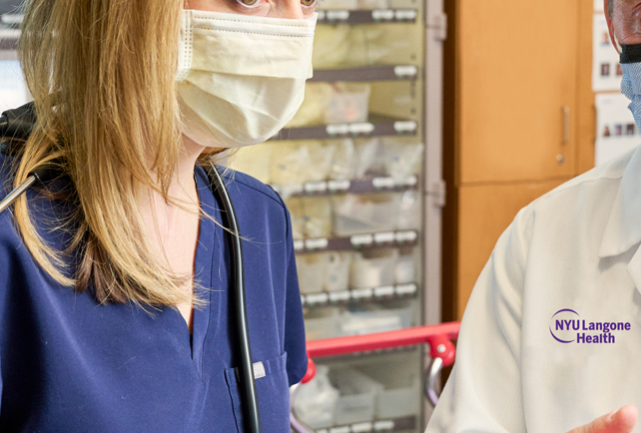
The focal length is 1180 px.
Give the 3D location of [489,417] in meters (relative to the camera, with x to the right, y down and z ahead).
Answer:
(0.19, 0.23, 1.34)

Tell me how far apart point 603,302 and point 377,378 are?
3438 millimetres

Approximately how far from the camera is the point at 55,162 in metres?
1.18

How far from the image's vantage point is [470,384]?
1.37 m

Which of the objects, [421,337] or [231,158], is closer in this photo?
[231,158]

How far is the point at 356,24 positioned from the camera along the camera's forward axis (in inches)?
172

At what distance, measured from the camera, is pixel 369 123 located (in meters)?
4.45

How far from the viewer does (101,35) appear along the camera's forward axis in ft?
3.85

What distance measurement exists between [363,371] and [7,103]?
1.68 m

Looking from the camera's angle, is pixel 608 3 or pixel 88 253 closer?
pixel 88 253

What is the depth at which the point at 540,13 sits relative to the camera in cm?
448

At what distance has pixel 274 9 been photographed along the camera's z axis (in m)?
1.29

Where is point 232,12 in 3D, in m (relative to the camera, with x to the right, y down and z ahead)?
(-0.09, -0.21, 1.26)

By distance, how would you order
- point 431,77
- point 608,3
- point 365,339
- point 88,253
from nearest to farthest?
point 88,253 → point 608,3 → point 365,339 → point 431,77

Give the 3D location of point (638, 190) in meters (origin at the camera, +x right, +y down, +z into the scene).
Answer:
(0.38, -0.03, 1.38)

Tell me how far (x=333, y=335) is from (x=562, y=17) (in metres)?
1.52

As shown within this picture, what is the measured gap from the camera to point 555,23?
14.8ft

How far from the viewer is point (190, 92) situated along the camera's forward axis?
1.27 metres

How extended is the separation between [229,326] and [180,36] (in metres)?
0.31

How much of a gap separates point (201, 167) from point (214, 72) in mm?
179

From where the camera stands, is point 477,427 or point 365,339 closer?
point 477,427

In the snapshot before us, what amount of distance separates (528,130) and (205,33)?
3409 millimetres

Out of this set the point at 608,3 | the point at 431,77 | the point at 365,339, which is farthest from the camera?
the point at 431,77
